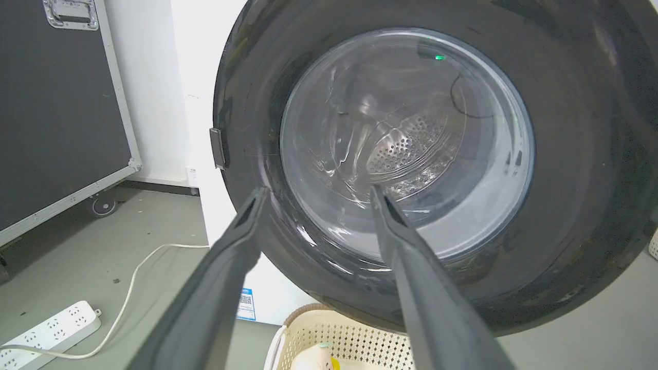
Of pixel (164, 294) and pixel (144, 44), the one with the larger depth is pixel (144, 44).
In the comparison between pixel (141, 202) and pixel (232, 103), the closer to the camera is pixel (232, 103).
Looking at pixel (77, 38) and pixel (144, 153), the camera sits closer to pixel (77, 38).
